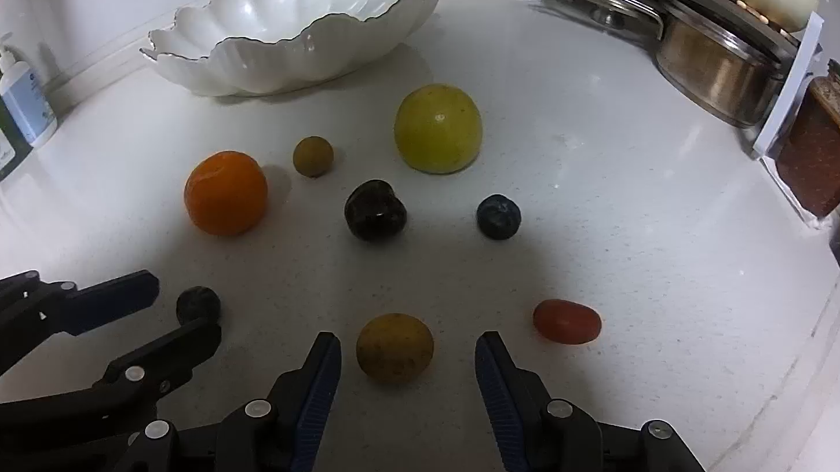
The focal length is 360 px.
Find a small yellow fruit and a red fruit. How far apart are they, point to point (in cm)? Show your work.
Small yellow fruit: pixel (395, 347), depth ≈ 11.8 cm
Red fruit: pixel (567, 320), depth ≈ 12.8 cm
Offset in the image plane ≈ 6.7 cm
Depth offset = 12.8 - 11.8 = 1.0 cm
Distance = √(offset in the image plane² + depth offset²) = √(6.7² + 1.0²) = 6.8 cm
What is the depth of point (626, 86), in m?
0.268
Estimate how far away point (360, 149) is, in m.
0.210
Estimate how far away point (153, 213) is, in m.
0.187
